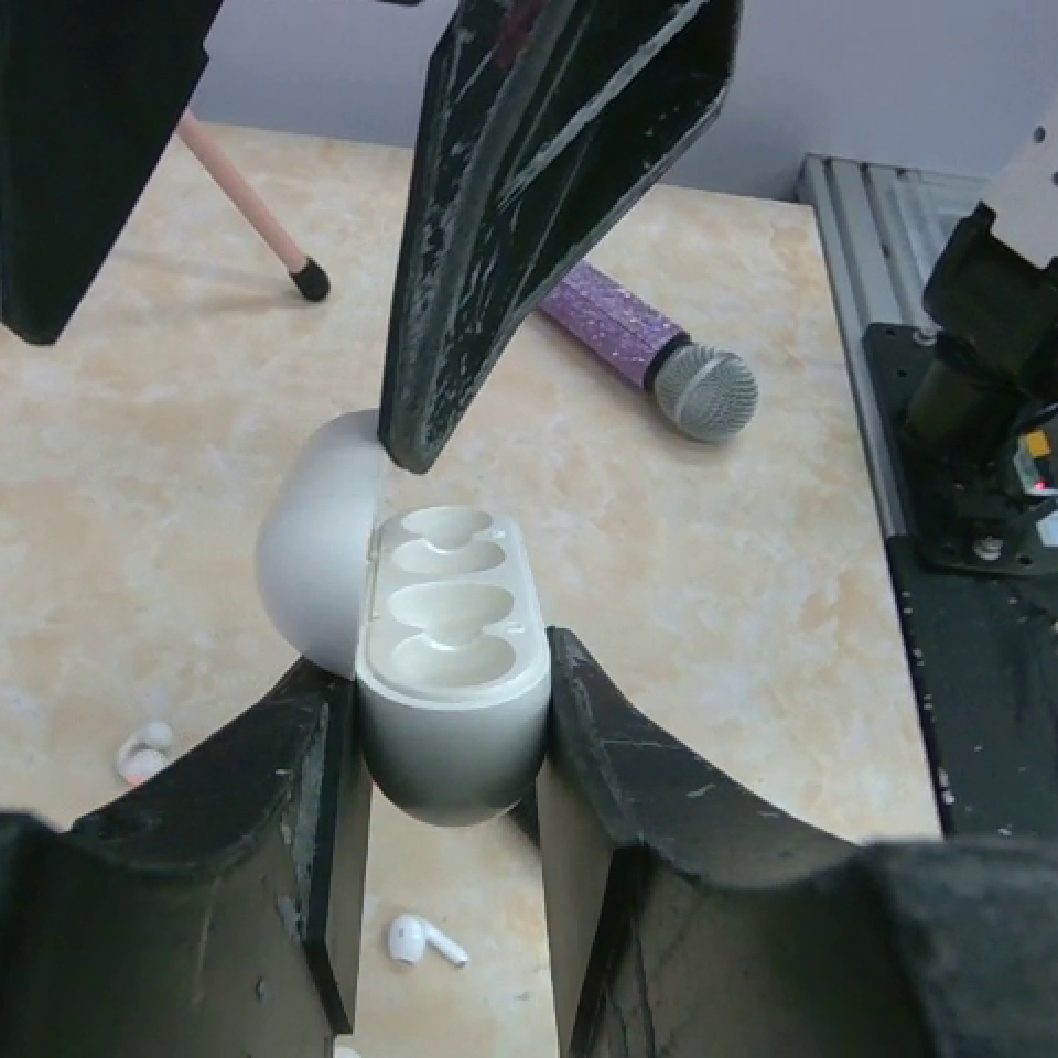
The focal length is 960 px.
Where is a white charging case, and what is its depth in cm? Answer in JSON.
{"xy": [400, 600], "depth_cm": 12.1}
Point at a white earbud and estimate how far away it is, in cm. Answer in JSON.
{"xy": [413, 931], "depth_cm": 36.2}
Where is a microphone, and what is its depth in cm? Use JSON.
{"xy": [693, 375], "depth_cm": 52.5}
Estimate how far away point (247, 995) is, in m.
0.06
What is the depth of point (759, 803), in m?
0.08
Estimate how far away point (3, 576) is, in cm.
45.9
